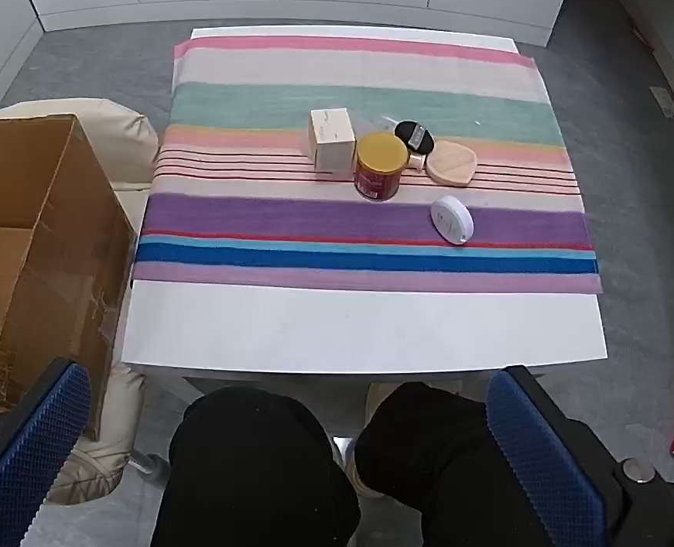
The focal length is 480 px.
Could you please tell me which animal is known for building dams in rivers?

The beaver.

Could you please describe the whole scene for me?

A colourful striped cloth is spread over a white table, with a few small items on it, including a pale box, a jar with a yellow lid and a white round case. A cardboard box sits on a cream chair to the left. Someone's legs in black trousers and two blue-and-black gripper pieces are visible at the bottom.

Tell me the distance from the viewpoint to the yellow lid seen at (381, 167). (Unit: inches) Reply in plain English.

It's roughly 19.7 in from the lens.

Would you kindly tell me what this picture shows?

It shows a view from above of several small items on a striped cloth covering a white table, with an open cardboard box beside it.

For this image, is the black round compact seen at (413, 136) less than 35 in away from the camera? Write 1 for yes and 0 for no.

1

